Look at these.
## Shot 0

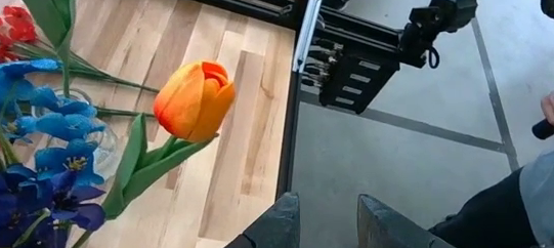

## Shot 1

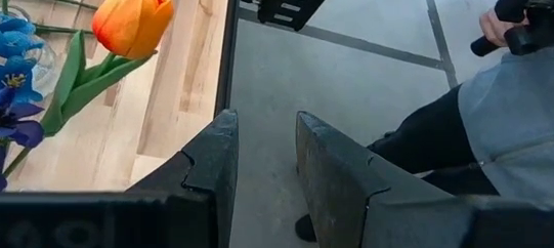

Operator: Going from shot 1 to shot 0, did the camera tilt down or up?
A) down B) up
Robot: B
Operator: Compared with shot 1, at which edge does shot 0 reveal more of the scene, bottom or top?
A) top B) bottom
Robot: A
